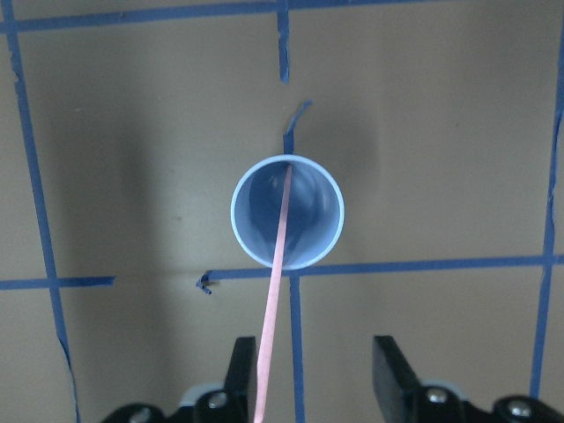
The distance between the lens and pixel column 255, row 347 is 0.147 meters.
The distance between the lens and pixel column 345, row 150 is 0.374 meters.
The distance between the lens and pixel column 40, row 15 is 0.354 meters.
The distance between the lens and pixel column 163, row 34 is 0.356 meters.
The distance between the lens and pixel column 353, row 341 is 0.412 meters.
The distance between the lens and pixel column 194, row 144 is 0.375 meters.
